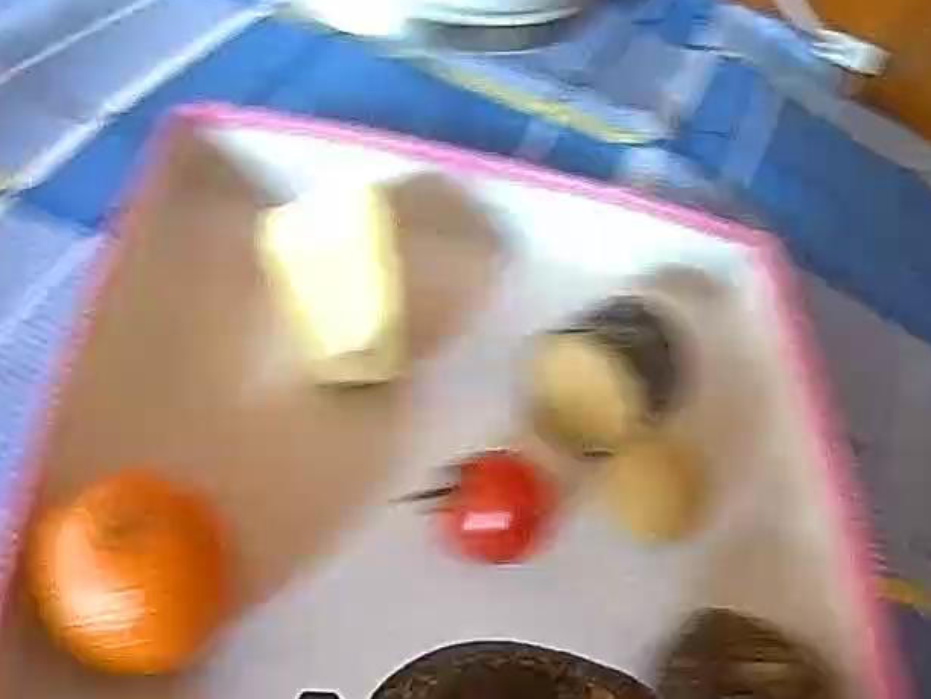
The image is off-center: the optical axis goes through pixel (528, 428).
1. Give me the signed offset of the dark rind from the camera along each of the axes x right, y down, z forward, in centimetres.
[3.1, -3.1, 23.0]
2. Roughly where is the small yellowish ball relative to the camera, in centimetres? Use x right, y down, z forward for the axes and give x, y, z.
[3.1, 0.4, 22.2]
